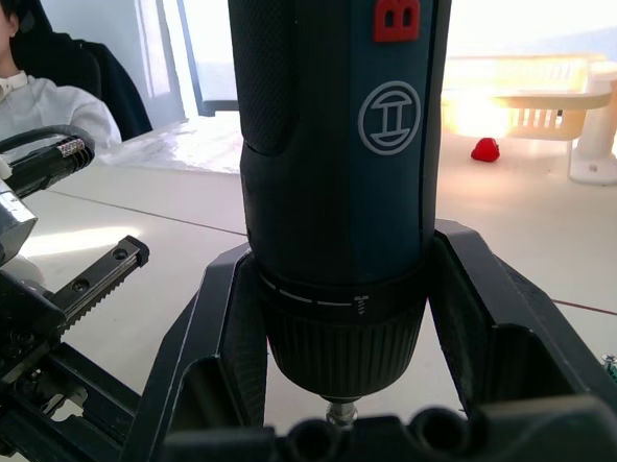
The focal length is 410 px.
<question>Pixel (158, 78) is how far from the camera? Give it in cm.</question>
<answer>Depth: 107.4cm.</answer>
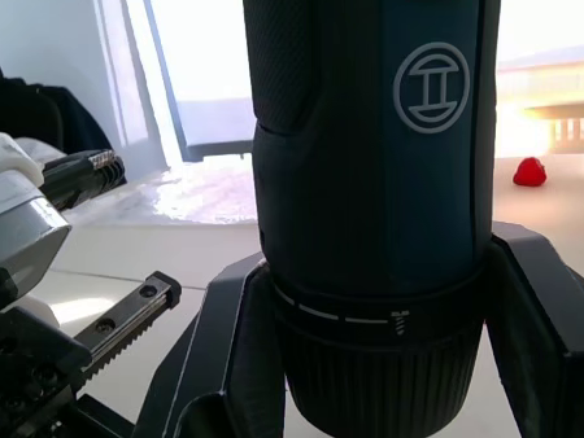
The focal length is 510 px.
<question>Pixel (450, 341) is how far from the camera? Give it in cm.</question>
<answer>Depth: 8.1cm.</answer>
